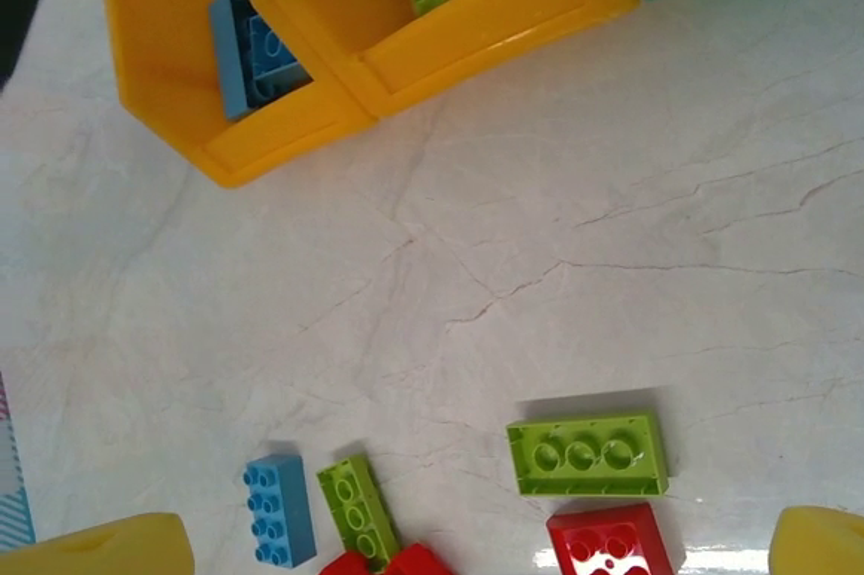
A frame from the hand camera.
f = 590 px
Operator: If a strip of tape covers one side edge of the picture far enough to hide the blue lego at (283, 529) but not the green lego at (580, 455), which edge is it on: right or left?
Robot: left
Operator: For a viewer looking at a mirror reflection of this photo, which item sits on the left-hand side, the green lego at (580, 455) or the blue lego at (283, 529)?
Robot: the green lego
